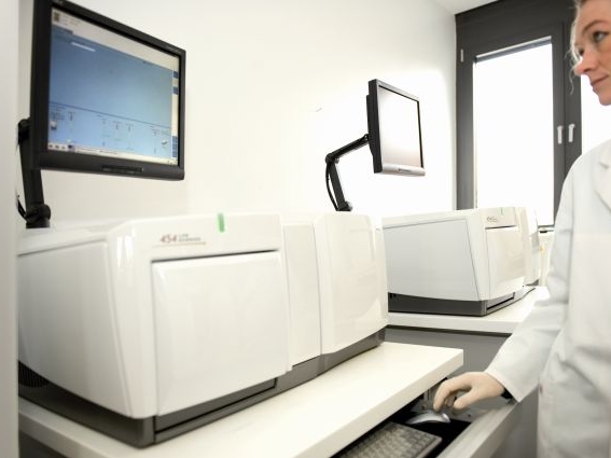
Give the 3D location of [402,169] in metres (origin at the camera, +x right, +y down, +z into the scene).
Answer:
(0.29, -0.18, 1.33)

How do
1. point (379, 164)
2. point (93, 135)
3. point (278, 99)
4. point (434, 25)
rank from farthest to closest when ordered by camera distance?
point (434, 25), point (278, 99), point (379, 164), point (93, 135)

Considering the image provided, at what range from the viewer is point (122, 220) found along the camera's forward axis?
593 millimetres

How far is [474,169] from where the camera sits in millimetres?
2897

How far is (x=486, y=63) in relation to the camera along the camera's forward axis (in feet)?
9.70

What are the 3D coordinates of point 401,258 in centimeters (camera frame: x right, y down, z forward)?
(31, 9, 146)

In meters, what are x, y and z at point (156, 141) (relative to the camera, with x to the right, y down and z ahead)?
(-0.29, -0.17, 0.88)

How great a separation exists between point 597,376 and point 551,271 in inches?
9.4

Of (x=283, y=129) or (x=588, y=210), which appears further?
(x=283, y=129)

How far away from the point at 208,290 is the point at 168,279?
2.4 inches

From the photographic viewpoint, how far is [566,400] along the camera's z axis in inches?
33.5

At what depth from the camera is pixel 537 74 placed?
276 cm

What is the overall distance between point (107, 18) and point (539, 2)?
2749 mm

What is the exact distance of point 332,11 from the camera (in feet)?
6.18

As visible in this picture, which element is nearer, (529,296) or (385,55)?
(529,296)

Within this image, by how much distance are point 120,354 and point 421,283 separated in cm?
106

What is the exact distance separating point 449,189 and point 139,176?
7.75 ft

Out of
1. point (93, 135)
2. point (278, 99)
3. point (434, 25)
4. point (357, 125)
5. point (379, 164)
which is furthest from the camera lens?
point (434, 25)

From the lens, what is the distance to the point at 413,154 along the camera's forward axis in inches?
56.4

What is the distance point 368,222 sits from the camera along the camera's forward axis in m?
1.00

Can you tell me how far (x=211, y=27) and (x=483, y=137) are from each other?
2150 millimetres

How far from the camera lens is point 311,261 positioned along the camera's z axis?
84 centimetres
